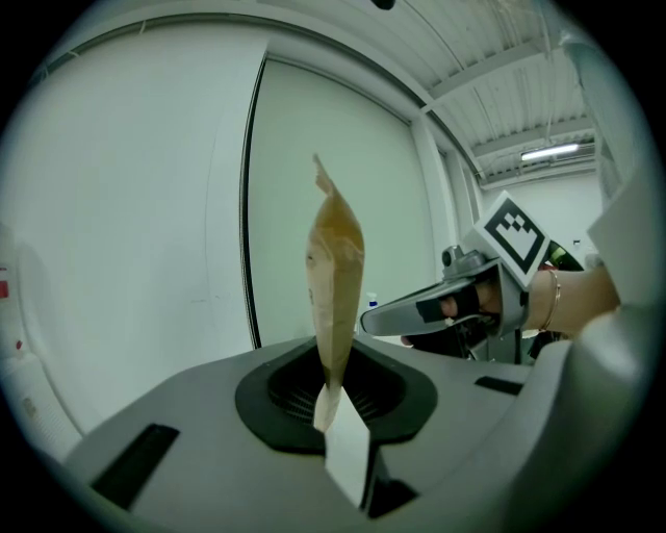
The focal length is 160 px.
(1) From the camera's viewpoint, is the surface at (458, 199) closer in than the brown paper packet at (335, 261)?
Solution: No
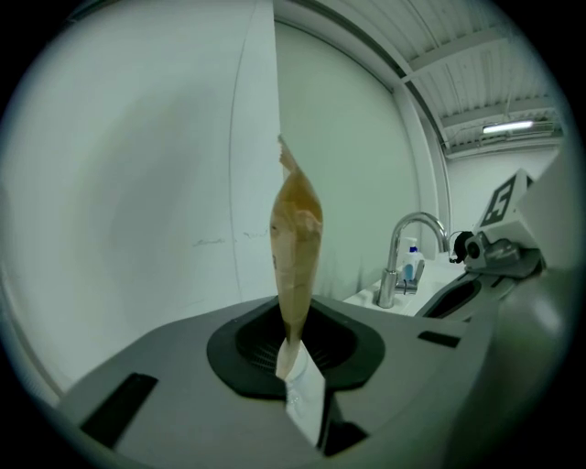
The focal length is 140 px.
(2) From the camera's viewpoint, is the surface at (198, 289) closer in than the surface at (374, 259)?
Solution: Yes
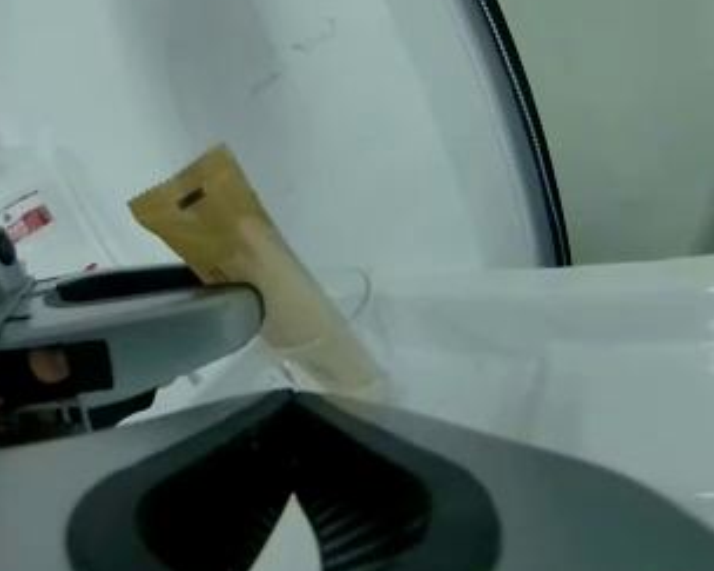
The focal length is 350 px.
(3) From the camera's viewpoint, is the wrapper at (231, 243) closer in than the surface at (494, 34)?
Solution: Yes
